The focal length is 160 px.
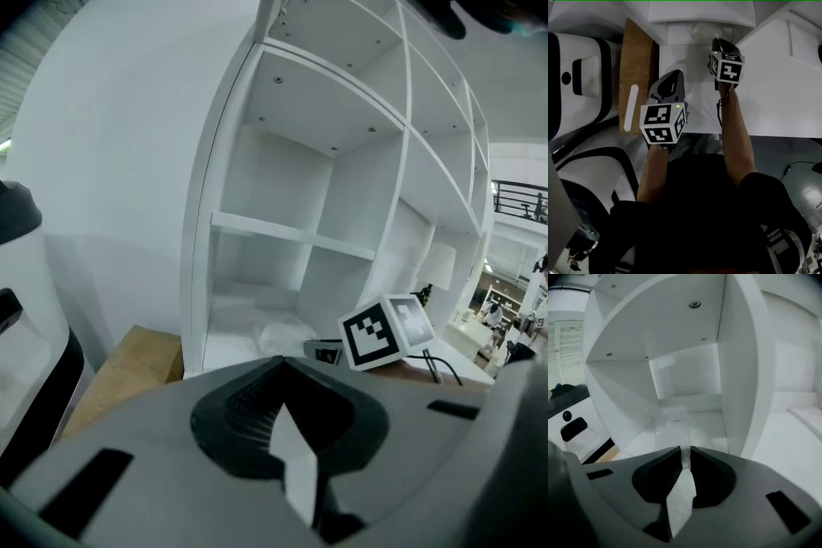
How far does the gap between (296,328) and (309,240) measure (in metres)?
0.218

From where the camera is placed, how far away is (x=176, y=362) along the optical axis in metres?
0.346

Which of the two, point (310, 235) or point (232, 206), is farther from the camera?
point (232, 206)

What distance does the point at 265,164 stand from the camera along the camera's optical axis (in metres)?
0.375

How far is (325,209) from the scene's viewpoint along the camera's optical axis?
412 millimetres

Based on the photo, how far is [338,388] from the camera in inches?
2.36

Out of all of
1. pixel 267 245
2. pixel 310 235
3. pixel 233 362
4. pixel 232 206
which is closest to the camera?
pixel 310 235

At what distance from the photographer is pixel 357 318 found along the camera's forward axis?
0.160 meters

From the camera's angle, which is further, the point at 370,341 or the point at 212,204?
the point at 212,204

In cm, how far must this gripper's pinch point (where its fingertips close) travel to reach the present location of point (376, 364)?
9.0

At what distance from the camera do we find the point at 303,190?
0.421 m

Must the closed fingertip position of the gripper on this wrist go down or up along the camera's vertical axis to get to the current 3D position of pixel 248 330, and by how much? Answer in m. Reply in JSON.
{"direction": "down", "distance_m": 0.081}

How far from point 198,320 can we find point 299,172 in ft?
1.414

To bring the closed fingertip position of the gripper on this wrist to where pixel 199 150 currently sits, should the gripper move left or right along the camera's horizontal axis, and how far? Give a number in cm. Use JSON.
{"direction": "left", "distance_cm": 9.4}

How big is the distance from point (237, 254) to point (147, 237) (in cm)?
25.9

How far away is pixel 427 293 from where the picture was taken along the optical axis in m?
0.543

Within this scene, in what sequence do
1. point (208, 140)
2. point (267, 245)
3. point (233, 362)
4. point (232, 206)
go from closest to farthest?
point (208, 140)
point (233, 362)
point (232, 206)
point (267, 245)

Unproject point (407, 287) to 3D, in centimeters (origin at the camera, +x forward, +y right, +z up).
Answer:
(70.0, 70.3, -7.0)

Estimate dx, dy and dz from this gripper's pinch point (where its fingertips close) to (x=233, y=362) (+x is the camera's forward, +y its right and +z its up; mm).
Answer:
(167, -90, -110)

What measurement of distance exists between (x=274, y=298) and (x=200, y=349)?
11.59 inches

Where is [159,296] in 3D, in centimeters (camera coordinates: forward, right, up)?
(43.0, -34.2, -6.5)

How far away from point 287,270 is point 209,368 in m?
0.352

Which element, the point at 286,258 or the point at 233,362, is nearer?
the point at 233,362

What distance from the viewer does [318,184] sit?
16.67 inches

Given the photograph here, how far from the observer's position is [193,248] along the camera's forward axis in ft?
0.579

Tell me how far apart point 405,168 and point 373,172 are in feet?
0.592

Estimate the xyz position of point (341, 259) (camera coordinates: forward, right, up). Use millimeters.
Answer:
(328, 146, 31)
